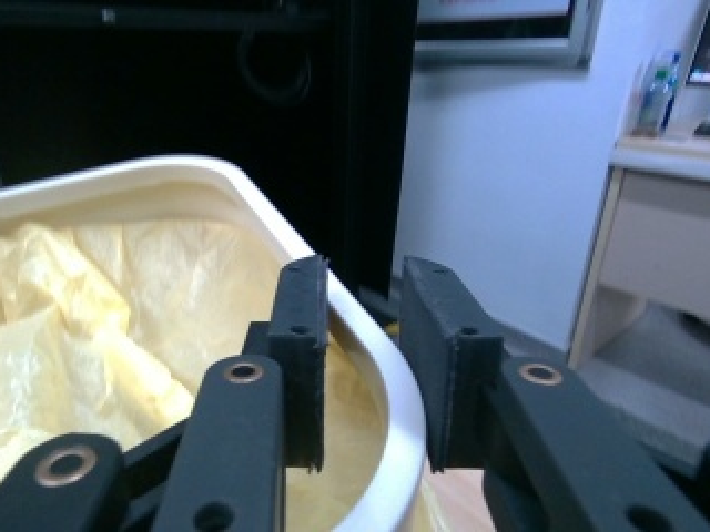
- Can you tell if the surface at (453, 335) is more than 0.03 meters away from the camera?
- Yes
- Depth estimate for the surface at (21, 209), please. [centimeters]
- Approximately 17.0 centimeters.
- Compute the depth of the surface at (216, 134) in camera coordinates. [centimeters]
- It's roughly 140.0 centimeters from the lens.
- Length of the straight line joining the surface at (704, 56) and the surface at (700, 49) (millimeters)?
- Best guess: 24 millimeters.
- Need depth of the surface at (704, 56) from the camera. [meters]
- It's 1.472 meters away.
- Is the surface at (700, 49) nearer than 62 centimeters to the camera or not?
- No
